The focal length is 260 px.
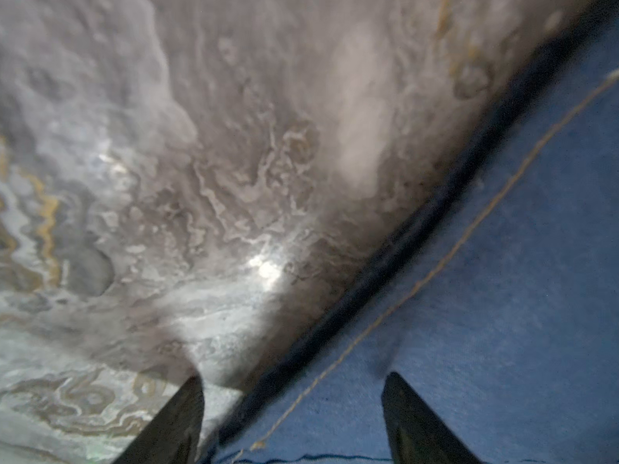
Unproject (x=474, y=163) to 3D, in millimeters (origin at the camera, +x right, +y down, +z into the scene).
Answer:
(41, -16, 69)

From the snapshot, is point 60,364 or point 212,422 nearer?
point 60,364

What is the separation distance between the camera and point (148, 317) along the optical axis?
70mm

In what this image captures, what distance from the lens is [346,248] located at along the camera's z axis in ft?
0.248

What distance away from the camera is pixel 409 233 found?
7.6 centimetres

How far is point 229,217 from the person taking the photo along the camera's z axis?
0.199ft

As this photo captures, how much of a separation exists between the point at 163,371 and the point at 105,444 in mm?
53

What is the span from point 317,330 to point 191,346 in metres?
0.042

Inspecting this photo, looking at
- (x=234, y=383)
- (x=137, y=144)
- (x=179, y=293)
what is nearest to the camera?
(x=137, y=144)

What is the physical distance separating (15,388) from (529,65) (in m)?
0.157

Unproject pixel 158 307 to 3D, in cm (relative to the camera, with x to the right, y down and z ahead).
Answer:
(-4.2, 2.0, 6.9)

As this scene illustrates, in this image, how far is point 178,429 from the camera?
6.9 centimetres

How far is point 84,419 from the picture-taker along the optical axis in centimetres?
8.7

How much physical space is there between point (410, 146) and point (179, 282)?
2.60 inches

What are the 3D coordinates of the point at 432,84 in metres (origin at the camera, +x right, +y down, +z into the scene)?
(0.025, -0.029, 0.057)

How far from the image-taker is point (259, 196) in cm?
6.0

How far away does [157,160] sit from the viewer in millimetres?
50

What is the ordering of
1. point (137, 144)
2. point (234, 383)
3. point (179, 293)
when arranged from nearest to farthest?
point (137, 144) → point (179, 293) → point (234, 383)

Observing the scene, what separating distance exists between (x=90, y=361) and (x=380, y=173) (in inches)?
3.83

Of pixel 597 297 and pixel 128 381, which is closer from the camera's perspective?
pixel 128 381

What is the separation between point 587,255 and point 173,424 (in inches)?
5.33

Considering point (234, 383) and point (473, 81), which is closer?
point (473, 81)

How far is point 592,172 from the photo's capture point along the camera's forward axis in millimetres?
74
